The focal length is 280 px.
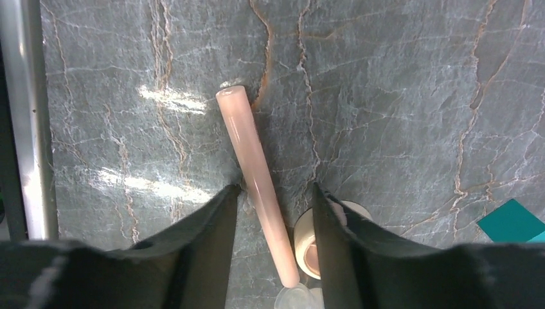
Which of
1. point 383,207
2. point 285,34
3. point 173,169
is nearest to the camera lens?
point 285,34

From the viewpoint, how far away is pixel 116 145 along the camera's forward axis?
5.27 inches

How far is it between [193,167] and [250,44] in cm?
6.7

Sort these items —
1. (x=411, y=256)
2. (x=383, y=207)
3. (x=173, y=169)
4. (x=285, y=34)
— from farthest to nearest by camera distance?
(x=383, y=207) > (x=173, y=169) > (x=285, y=34) > (x=411, y=256)

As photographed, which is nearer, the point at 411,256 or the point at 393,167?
the point at 411,256

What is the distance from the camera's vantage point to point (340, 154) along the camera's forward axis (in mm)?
143

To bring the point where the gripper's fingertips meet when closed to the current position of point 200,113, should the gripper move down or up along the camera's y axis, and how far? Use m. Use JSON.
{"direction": "up", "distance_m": 0.038}

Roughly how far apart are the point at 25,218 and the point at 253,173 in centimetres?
13.3

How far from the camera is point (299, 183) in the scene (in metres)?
0.15

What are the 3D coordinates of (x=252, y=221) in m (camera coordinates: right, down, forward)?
(-0.014, 0.038, 0.163)

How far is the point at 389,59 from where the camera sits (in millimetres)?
120

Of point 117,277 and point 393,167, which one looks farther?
point 393,167

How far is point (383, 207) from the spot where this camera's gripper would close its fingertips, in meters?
0.07

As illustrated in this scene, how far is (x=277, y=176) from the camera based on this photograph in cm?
14.8

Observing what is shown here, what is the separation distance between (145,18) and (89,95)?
1.72 inches

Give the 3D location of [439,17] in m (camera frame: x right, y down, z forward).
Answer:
(0.066, -0.056, 0.112)

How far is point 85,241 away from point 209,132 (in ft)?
0.35

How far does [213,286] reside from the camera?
0.07 metres

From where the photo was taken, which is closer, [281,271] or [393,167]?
[393,167]

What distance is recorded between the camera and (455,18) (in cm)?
11.3

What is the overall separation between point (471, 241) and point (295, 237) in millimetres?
120

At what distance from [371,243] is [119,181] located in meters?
0.13

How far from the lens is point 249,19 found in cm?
11.0

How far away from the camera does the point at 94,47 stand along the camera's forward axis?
4.40 inches

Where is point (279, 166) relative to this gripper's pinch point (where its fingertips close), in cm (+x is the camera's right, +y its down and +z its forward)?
(0.4, -1.3, -0.4)

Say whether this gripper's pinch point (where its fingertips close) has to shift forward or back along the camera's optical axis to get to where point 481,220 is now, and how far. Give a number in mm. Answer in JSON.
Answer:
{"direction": "forward", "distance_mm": 23}

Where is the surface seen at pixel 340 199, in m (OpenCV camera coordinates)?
(0.036, 0.025, 0.158)
